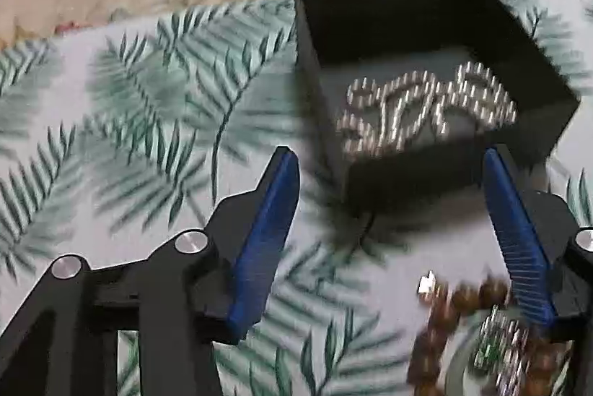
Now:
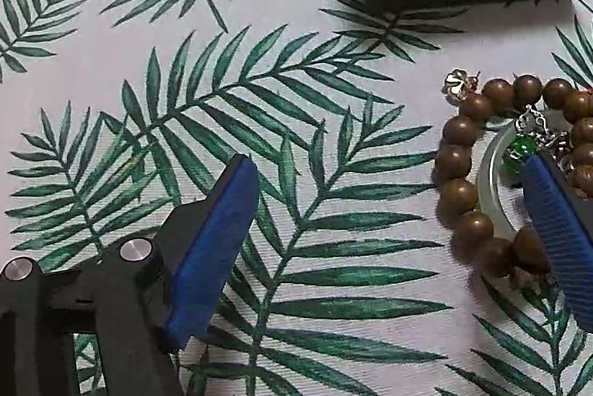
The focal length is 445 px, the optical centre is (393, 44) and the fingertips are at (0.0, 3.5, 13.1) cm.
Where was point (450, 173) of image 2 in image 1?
[422, 377]
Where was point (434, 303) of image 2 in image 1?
out of view
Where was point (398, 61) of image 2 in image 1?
[373, 268]
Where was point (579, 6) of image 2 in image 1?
[553, 172]
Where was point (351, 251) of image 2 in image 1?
out of view
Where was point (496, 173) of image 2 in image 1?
[463, 370]
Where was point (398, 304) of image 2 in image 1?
out of view
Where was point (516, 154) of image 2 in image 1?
[481, 357]
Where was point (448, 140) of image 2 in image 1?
[420, 351]
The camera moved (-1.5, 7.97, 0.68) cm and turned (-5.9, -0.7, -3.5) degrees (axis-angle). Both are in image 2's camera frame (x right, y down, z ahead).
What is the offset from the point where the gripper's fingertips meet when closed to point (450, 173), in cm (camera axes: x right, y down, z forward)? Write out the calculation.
In image 1: (422, 377)
Lens distortion: too large to triangulate
Estimated depth ≈ 15.8 cm
Right of the camera = (x - centre x) × depth / focal length = (450 - 393) × 15.8 / 445 = 2.0 cm
Down from the camera = (y - centre y) × depth / focal length = (173 - 44) × 15.8 / 445 = 4.6 cm
From the fingertips = (right, down, depth) - fingertips = (2.0, 4.6, 15.8) - (0.0, 3.5, 13.1) = (2.0, 1.1, 2.7) cm
Between the fingers? no
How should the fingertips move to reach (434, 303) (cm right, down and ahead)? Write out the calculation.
In image 1: out of view, so can't triangulate
Estimated depth ≈ 13.0 cm
Right of the camera ≈ 1.4 cm
Down from the camera ≈ 8.6 cm
From the fingertips = (right, down, depth) - fingertips = (1.4, 8.6, 13.0) - (0.0, 3.5, 13.1) = (1.4, 5.1, -0.1) cm
Between the fingers? no
